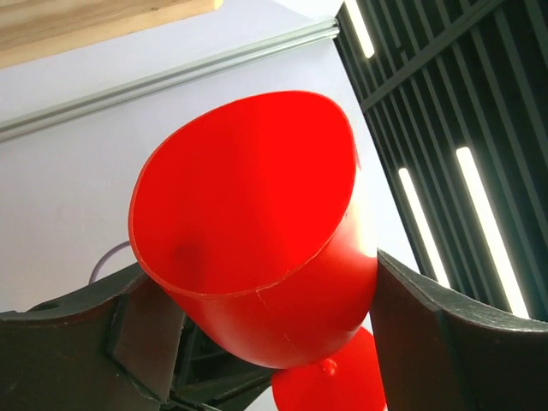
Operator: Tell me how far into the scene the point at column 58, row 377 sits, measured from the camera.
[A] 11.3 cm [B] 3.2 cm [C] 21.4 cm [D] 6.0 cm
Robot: [D] 6.0 cm
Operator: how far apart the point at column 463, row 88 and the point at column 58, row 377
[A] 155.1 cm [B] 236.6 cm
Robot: [B] 236.6 cm
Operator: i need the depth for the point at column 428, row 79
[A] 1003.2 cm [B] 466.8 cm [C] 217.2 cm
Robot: [C] 217.2 cm
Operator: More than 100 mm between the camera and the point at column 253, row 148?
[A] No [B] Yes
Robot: [B] Yes
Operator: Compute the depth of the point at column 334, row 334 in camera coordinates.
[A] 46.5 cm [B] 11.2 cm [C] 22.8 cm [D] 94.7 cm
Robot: [B] 11.2 cm
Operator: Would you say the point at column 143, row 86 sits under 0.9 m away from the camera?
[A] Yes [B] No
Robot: [A] Yes
